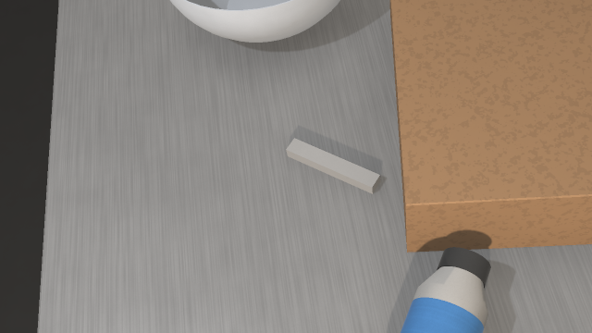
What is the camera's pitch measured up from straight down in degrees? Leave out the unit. 34
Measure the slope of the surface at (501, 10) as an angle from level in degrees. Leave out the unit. 0
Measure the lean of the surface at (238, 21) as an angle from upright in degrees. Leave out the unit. 7
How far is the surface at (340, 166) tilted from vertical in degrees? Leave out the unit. 89
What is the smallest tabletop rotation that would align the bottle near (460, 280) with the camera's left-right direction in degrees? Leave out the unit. 66
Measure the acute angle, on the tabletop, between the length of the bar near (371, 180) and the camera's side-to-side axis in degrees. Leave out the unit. 32
